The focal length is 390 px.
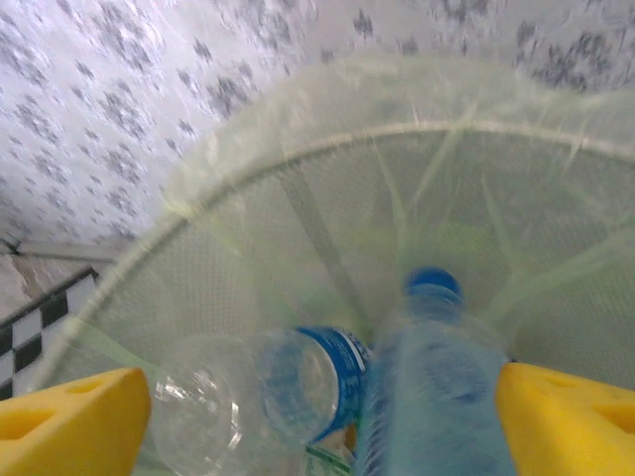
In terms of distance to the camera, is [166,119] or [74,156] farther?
[74,156]

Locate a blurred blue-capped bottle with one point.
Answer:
(432, 398)

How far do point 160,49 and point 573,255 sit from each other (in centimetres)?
28.7

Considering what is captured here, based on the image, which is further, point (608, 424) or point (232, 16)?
point (232, 16)

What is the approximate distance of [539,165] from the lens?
0.143m

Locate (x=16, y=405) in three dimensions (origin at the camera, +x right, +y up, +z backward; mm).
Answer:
(-57, -31, -72)

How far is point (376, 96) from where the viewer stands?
0.159 meters

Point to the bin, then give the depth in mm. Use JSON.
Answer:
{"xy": [298, 159], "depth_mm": 170}

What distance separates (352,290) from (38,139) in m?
0.383

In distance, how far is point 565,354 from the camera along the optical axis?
7.79 inches

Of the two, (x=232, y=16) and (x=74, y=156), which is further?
(x=74, y=156)

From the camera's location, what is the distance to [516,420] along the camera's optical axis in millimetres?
86

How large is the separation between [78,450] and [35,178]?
0.536m

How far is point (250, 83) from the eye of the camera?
0.933ft

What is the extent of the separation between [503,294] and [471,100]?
10.8 centimetres

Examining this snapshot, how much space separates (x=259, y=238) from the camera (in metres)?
0.190

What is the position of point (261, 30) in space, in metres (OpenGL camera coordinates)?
(-0.037, 0.134, -0.247)

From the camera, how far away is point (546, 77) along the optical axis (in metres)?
0.230

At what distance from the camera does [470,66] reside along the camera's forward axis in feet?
0.488
